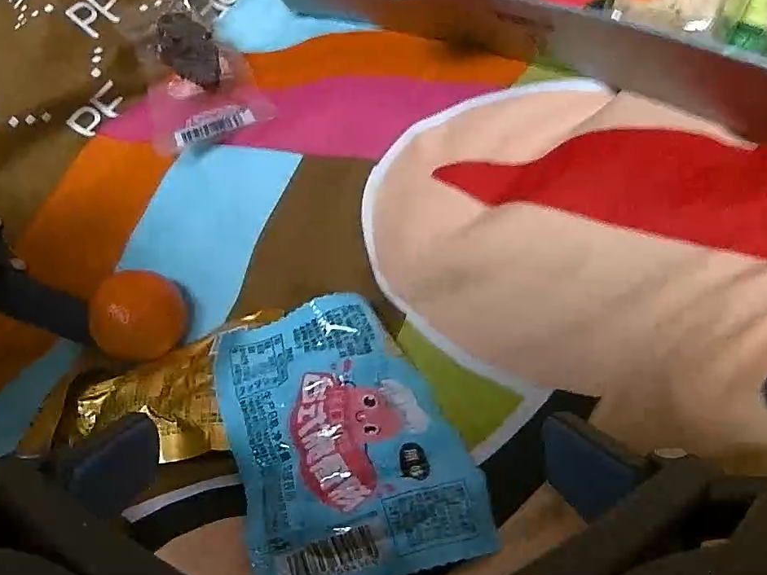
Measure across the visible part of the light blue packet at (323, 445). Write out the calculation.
Physical span ≈ 5.8 cm
Opposite edges: (238, 465), (442, 418)
Span in pixels = sqrt((442 - 238)^2 + (465 - 418)^2) = 209 px
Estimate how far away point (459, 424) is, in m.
0.17
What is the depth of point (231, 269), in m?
0.22
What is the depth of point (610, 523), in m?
0.07
